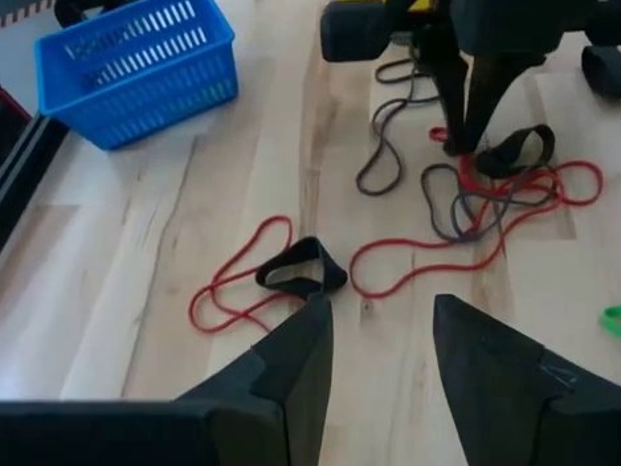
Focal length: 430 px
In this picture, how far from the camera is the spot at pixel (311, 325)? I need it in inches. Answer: About 3.4in from the camera.
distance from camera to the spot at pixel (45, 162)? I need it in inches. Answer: It's 14.9in away.
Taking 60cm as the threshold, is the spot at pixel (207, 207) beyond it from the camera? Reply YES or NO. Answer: NO
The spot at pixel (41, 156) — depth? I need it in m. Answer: I'd say 0.374m.
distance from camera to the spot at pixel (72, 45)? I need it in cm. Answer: 39.3cm or so.
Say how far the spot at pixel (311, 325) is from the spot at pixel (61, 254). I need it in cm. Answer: Close to 29.8cm.
